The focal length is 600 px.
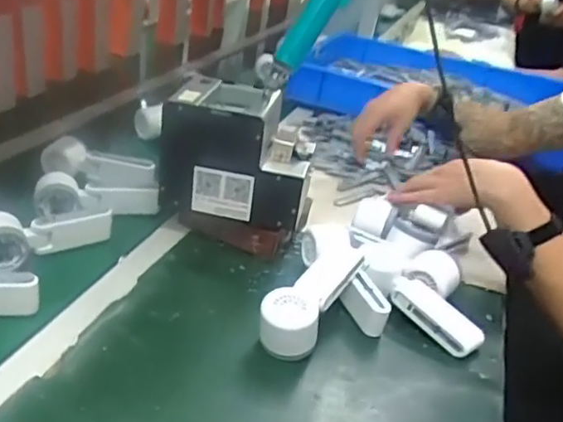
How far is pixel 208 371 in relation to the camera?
0.57 meters

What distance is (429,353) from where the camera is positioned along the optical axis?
0.65 meters

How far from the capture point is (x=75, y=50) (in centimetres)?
128.5

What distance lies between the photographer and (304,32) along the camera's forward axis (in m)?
0.89

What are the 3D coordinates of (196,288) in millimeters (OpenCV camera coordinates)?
(-97, 89, 674)

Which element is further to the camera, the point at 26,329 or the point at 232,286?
the point at 232,286

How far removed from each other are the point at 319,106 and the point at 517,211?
0.55 metres

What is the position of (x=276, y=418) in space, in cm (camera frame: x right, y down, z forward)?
(-0.5, 18.7, 53.6)

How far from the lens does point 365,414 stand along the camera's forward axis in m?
0.55

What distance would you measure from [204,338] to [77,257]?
21.2 cm

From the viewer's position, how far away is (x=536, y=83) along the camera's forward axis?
153.1 cm

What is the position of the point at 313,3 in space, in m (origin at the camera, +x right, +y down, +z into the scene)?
(0.040, -0.267, 0.795)

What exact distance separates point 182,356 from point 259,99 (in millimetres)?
342

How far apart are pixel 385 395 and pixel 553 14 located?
232.3 centimetres

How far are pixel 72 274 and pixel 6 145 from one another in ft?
1.39

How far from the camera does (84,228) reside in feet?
2.32

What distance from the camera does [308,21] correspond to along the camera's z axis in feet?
2.79

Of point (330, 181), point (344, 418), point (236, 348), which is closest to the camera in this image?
point (344, 418)

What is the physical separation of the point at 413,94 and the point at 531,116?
196 mm

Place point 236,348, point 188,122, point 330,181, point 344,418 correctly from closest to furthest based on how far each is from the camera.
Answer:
1. point 344,418
2. point 236,348
3. point 188,122
4. point 330,181

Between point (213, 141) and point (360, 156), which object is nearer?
point (213, 141)

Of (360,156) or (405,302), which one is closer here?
(405,302)

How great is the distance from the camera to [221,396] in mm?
544
